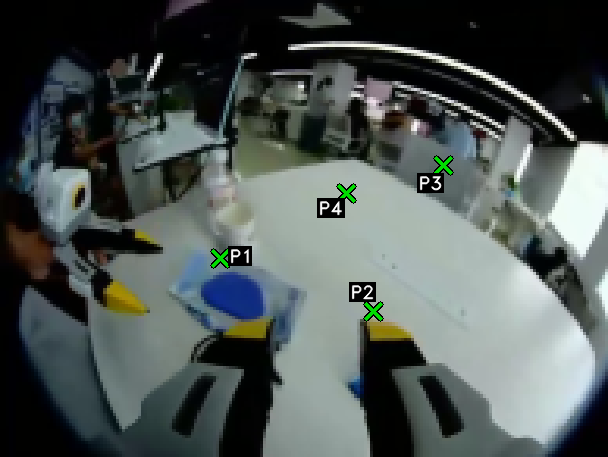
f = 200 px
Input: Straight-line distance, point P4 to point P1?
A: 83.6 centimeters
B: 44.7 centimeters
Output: B
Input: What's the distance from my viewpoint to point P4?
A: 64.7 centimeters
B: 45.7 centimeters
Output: A
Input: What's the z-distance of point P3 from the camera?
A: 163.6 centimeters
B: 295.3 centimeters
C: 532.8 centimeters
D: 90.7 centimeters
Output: D
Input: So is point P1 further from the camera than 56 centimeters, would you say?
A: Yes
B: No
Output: B
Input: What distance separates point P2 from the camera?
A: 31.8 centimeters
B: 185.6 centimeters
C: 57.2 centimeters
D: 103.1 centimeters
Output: A
